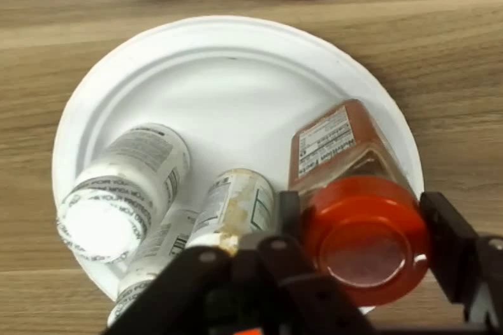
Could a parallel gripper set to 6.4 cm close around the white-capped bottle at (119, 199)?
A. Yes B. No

A. Yes

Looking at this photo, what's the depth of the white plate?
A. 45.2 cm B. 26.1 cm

B. 26.1 cm

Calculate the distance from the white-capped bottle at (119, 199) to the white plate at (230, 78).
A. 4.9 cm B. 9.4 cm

B. 9.4 cm

